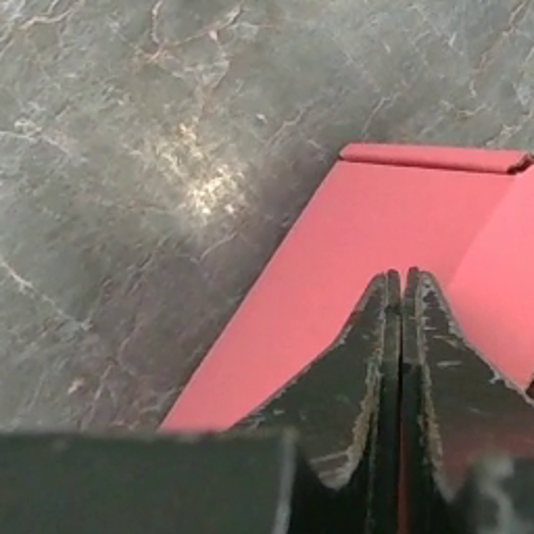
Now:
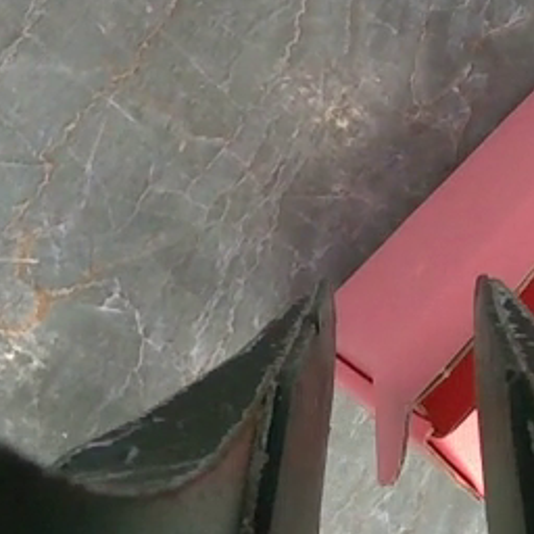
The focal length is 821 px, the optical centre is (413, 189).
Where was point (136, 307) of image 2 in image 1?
out of view
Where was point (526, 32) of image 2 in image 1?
out of view
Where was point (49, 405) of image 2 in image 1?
out of view
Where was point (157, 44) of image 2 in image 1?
out of view
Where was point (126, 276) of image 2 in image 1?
out of view
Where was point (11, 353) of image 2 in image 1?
out of view
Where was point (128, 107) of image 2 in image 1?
out of view
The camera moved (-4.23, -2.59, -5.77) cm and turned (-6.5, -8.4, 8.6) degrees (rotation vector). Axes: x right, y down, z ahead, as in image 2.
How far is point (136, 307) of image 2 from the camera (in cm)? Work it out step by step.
Same point in image 1: out of view, so can't triangulate
Depth by eye ≈ 24.2 cm
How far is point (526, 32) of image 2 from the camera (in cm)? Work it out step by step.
Same point in image 1: out of view, so can't triangulate
Depth by eye ≈ 28.0 cm
